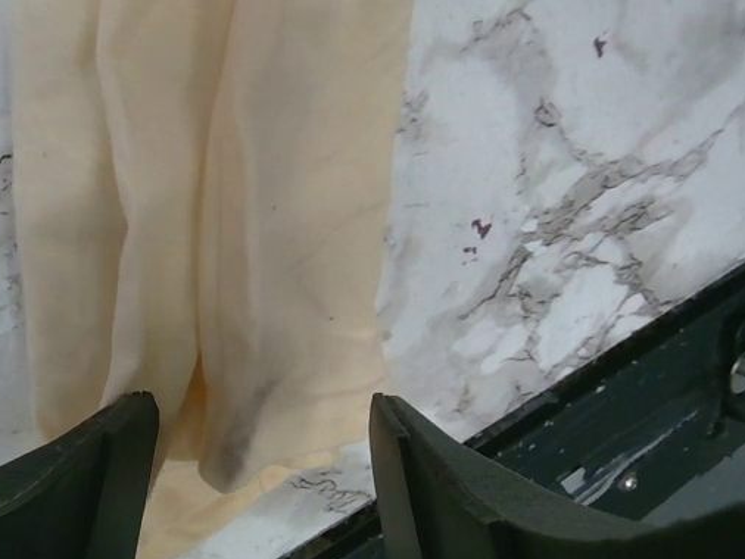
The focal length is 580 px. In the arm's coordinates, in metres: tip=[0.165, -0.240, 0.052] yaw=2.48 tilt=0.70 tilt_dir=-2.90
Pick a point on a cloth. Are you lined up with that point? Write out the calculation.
Cloth: pixel (205, 122)
Where the gripper would land if lowered straight down: (226, 374)
Gap right in the picture ≈ -0.002 m
Gap up in the picture ≈ 0.069 m
Picture right, in the arm's axes = (cos(yaw), sin(yaw)) = (cos(2.48), sin(2.48)) = (-0.789, 0.614)
Picture up, in the arm's axes = (-sin(yaw), cos(yaw)) = (-0.614, -0.789)
Move = gap right * picture right + gap up * picture up = -0.002 * (-0.789, 0.614) + 0.069 * (-0.614, -0.789) = (-0.041, -0.056) m
New position = tip + move = (0.165, -0.240) + (-0.041, -0.056) = (0.124, -0.296) m
Length of the move = sqrt((-0.041)^2 + (-0.056)^2) = 0.069 m
Lined up (within 0.02 m)? 0.069 >= 0.02, so no
